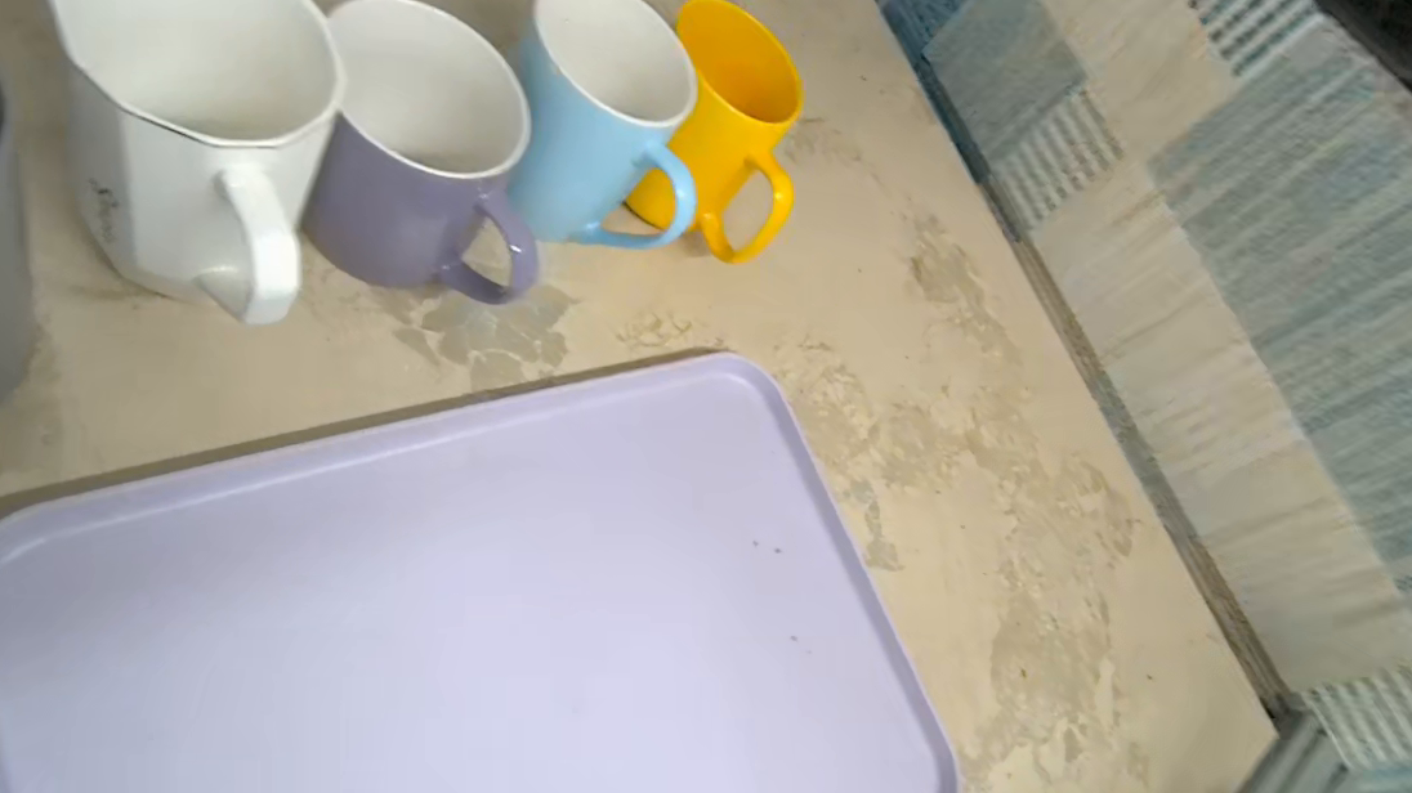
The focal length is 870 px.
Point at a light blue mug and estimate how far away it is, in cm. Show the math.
Position in the image: (630, 75)
Edges: (530, 104), (685, 116)
Apparent size = √((685 − 530)² + (116 − 104)²) = 155 px
True size ≈ 7.6 cm
Distance from the camera = focal length × true size ÷ apparent size = 870 × 7.6 ÷ 155 = 42.7 cm
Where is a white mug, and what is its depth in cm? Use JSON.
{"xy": [201, 54], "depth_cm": 32.0}
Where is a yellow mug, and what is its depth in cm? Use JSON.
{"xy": [716, 139], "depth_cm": 45.5}
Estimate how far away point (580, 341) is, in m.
0.460
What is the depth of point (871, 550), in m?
0.514
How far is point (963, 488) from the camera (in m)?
0.581
